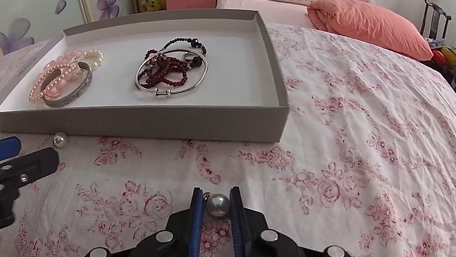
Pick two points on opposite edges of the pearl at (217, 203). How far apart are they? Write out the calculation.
Physical size ≈ 1.4 cm
Edges: (217, 193), (217, 217)
Size in the image = 217 - 193 = 24 px
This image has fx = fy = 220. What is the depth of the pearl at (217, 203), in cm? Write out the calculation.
Distance = focal length · physical size / size in the image = 220 · 1.4 / 24 = 12.8 cm
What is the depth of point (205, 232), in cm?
11.6
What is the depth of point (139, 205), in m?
0.125
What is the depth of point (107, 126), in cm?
14.8
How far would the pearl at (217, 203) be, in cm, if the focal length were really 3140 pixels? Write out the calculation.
Distance = focal length · physical size / size in the image = 3140 · 1.4 / 24 = 183.2 cm
